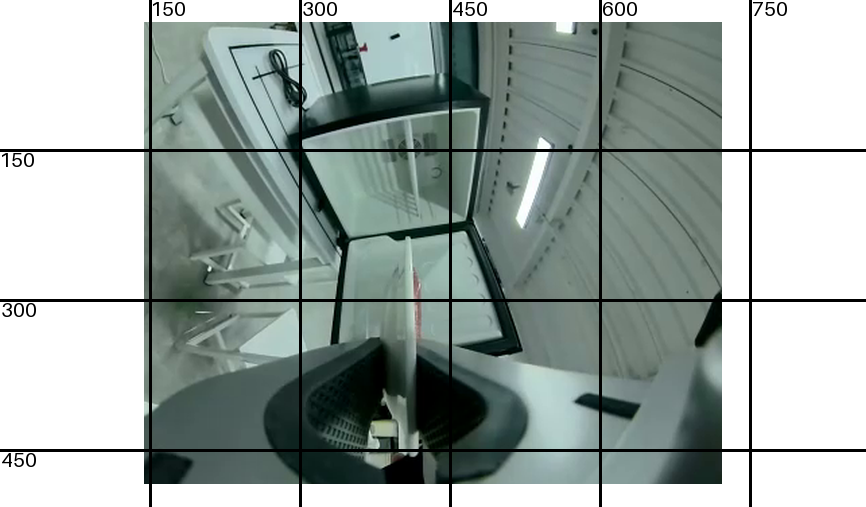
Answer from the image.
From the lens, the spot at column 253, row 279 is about 0.67 m away.
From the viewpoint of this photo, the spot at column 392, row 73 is 2.05 m away.
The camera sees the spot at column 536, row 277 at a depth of 3.17 m.
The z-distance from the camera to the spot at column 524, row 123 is 2.56 m.
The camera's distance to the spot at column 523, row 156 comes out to 2.85 m.
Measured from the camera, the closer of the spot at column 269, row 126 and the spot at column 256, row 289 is the spot at column 269, row 126.
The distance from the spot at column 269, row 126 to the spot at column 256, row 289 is 1.16 m.
